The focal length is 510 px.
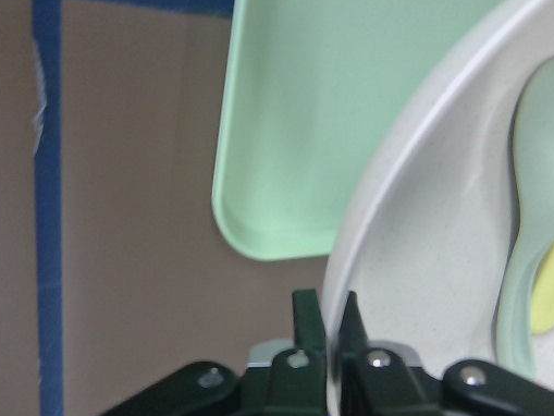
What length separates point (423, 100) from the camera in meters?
0.12

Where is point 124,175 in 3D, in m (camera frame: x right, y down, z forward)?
(-0.064, -0.014, 0.217)

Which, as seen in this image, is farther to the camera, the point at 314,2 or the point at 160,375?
the point at 160,375

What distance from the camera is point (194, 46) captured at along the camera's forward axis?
21.3cm

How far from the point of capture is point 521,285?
19.0 cm

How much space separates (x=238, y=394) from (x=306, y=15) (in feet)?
0.60

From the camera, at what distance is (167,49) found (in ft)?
0.68

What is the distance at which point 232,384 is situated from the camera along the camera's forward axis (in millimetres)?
107

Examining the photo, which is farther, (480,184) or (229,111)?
(229,111)

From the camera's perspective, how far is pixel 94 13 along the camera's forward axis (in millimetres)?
191

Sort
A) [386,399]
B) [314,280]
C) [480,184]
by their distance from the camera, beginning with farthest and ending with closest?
[314,280], [480,184], [386,399]

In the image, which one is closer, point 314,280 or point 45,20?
point 45,20

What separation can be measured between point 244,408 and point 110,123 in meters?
0.15

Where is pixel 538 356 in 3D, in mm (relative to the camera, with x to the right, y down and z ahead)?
(117, 67, 226)

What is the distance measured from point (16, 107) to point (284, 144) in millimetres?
117

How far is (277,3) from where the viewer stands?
8.86 inches

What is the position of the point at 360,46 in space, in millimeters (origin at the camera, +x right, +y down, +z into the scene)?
(42, -82, 254)

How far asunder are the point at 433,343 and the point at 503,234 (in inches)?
1.92

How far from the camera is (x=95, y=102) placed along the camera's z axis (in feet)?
0.66

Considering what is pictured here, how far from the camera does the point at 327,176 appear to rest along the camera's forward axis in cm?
26.9

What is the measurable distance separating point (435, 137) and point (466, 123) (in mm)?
13

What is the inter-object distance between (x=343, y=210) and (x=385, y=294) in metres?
0.12

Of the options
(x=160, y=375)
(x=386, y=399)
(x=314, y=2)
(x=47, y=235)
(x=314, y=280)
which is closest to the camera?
(x=386, y=399)
